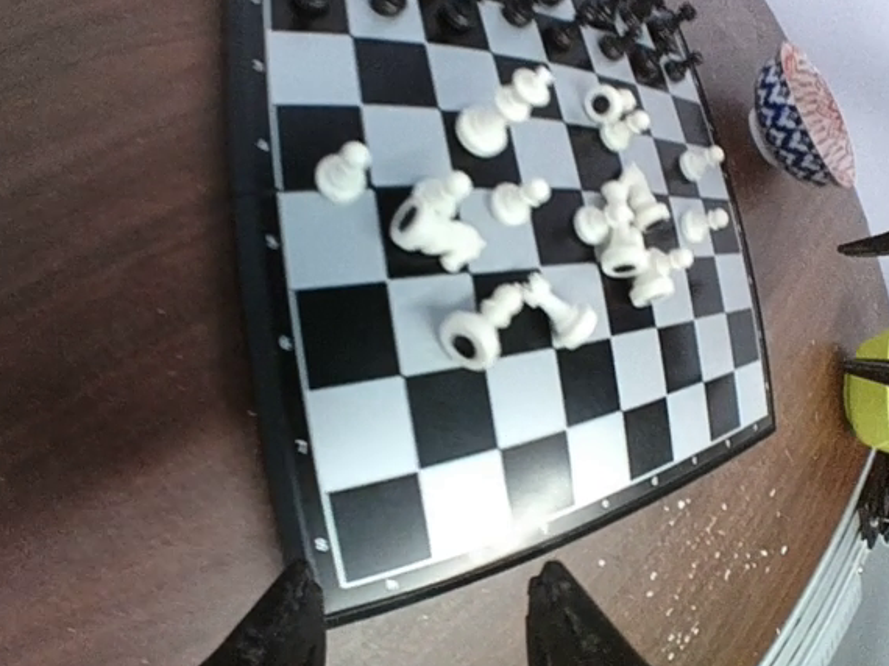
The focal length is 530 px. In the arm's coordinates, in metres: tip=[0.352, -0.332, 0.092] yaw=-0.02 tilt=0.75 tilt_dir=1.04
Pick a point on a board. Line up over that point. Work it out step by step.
Board: at (423, 474)
Where the gripper would land: (337, 525)
Gap right in the image ≈ 0.030 m
Gap up in the image ≈ 0.016 m
Image right, in the arm's axes = (cos(yaw), sin(yaw)) = (cos(-0.02), sin(-0.02)) = (1.000, -0.020)
Image up, in the arm's axes = (-sin(yaw), cos(yaw)) = (0.020, 1.000)
Move = gap right × image right + gap up × image up = 0.030 × (1.000, -0.020) + 0.016 × (0.020, 1.000) = (0.030, 0.015) m
Goal = tip + move = (0.352, -0.332) + (0.030, 0.015) = (0.382, -0.317) m
Distance to move = √(0.030² + 0.015²) = 0.034 m
Lined up before the move (within 0.02 m)? 0.034 ≥ 0.02, so no
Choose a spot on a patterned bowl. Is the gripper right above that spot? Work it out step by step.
Patterned bowl: at (797, 123)
Where the gripper would land: (337, 525)
Gap right in the image ≈ 0.280 m
Gap up in the image ≈ 0.213 m
Image right, in the arm's axes = (cos(yaw), sin(yaw)) = (cos(-0.02), sin(-0.02)) = (1.000, -0.020)
Image up, in the arm's axes = (-sin(yaw), cos(yaw)) = (0.020, 1.000)
Move = gap right × image right + gap up × image up = 0.280 × (1.000, -0.020) + 0.213 × (0.020, 1.000) = (0.284, 0.207) m
Goal = tip + move = (0.352, -0.332) + (0.284, 0.207) = (0.636, -0.125) m
Distance to move = √(0.284² + 0.207²) = 0.351 m
Lined up (within 0.02 m)? 0.351 ≥ 0.02, so no
